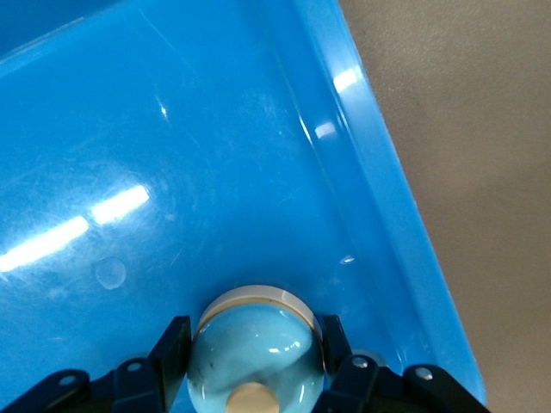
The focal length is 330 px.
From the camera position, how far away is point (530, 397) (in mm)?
168

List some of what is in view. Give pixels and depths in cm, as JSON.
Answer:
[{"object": "light-blue bell", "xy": [255, 351], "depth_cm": 12.7}]

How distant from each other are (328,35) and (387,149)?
46mm

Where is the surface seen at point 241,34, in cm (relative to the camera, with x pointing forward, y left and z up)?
(14.3, 1.6, 7.5)

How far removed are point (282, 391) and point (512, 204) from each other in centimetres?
13.4

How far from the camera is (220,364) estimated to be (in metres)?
0.13

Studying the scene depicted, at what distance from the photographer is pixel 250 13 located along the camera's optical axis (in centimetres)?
14.2

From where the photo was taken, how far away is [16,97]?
15.0 centimetres

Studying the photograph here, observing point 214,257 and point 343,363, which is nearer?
point 343,363

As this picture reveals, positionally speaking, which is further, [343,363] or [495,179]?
[495,179]

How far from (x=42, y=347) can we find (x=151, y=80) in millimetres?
143

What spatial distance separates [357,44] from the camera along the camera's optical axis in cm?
14.7

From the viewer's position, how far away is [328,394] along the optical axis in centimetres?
8.9

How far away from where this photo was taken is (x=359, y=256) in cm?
15.3

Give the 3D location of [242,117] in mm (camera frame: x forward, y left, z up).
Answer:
(148, 16, 40)

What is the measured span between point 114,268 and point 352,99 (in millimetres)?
132

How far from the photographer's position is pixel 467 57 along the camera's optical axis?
148 millimetres
